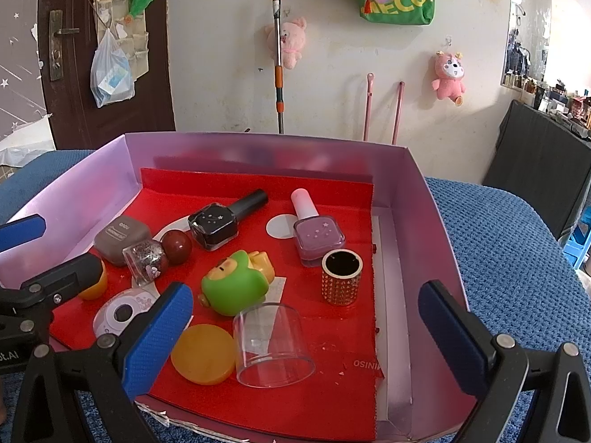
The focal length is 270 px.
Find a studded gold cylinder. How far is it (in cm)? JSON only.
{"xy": [342, 266], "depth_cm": 17.4}
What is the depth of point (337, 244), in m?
0.20
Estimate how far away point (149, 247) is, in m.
0.18
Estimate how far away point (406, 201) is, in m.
0.21
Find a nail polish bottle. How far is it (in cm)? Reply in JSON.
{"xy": [213, 226], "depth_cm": 21.1}
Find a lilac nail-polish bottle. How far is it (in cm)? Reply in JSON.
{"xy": [317, 234], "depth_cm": 20.4}
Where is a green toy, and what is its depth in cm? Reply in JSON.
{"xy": [232, 286], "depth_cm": 14.9}
